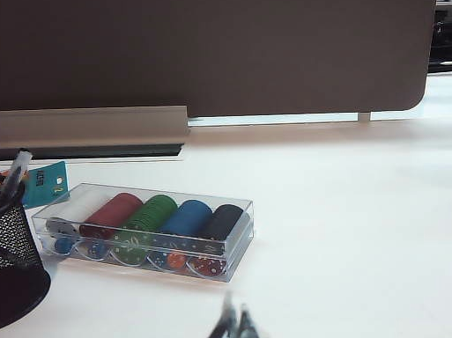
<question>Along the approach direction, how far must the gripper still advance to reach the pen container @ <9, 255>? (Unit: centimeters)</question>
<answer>Roughly 16.4cm.</answer>
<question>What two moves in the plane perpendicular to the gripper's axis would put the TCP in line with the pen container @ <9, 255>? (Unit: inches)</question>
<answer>Left 7.9in, then down 5.7in.</answer>
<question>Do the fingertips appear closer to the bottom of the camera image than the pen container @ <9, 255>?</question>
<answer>Yes.</answer>
